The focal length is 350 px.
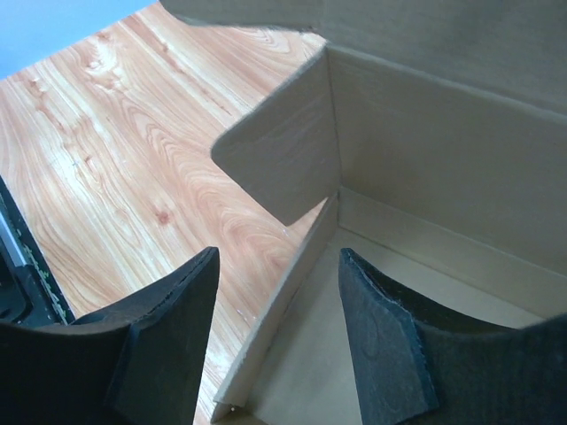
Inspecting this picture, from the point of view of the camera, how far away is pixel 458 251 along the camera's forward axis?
0.862ft

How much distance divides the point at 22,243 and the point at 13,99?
9.00 inches

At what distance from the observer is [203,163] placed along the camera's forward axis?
0.384 metres

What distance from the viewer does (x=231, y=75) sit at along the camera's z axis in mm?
449

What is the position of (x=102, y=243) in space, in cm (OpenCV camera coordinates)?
(-18.0, 3.3, 34.5)

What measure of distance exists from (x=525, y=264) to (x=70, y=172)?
445 mm

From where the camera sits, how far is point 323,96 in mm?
146

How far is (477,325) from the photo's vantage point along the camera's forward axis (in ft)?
0.225

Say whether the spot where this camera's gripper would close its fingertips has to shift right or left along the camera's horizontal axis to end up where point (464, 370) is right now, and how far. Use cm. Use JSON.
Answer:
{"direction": "right", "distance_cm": 3.4}

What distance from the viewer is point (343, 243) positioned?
324 millimetres

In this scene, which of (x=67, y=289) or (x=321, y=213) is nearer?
(x=321, y=213)

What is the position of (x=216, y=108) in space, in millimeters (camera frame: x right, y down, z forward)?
(-79, -125, 423)

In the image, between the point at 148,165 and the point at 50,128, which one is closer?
the point at 148,165

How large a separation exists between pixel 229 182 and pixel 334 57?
0.256 meters

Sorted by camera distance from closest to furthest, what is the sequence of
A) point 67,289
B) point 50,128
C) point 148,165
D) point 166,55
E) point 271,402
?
point 271,402 → point 67,289 → point 148,165 → point 50,128 → point 166,55

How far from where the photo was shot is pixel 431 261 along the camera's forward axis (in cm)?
29.6

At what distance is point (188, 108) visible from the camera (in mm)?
426

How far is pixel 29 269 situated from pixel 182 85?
0.274 meters

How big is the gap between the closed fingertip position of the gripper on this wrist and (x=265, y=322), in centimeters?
11.2

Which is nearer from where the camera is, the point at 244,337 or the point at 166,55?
the point at 244,337

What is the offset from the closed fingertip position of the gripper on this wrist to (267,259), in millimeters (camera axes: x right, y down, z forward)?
(-6, 27, 177)

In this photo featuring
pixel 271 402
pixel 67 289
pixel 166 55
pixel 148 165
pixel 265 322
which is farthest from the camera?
pixel 166 55

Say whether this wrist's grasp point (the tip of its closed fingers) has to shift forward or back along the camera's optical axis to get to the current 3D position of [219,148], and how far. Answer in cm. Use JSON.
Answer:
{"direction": "back", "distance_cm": 2.0}

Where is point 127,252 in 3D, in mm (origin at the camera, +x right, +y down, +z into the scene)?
(-152, 42, 338)

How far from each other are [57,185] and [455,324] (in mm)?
428

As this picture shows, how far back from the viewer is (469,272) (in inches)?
11.07

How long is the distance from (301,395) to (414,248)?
151mm
